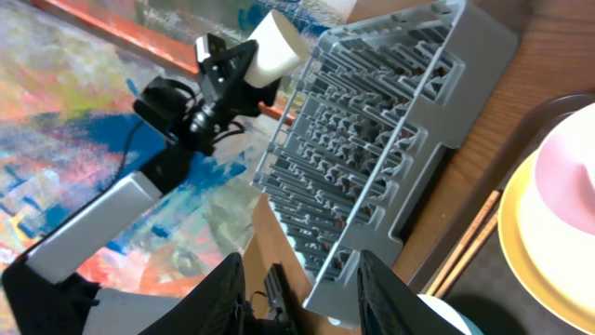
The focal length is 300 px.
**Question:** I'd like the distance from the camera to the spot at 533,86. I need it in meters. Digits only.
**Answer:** 0.353

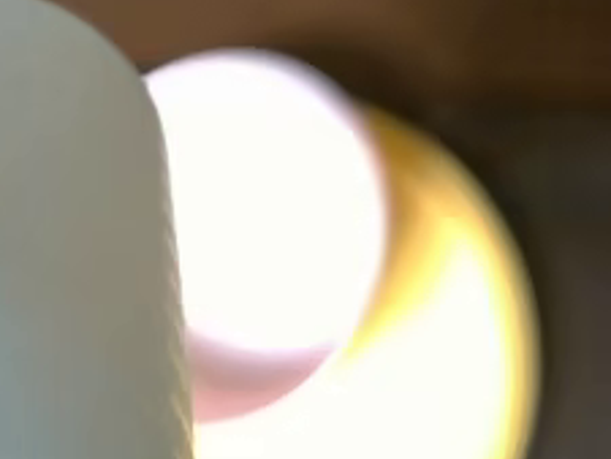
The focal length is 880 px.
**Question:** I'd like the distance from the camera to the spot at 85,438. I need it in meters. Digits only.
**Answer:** 0.074

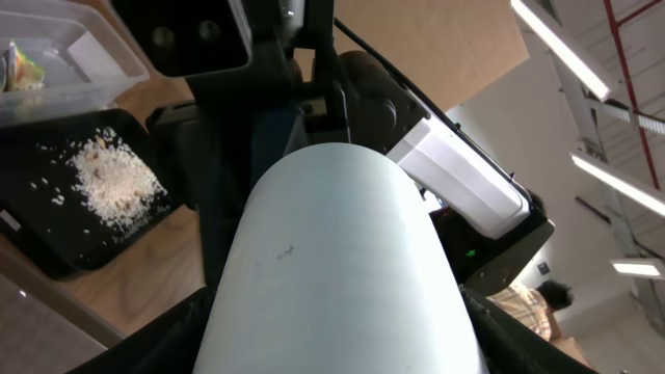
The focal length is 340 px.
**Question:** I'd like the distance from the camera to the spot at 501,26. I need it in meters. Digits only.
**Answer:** 0.808

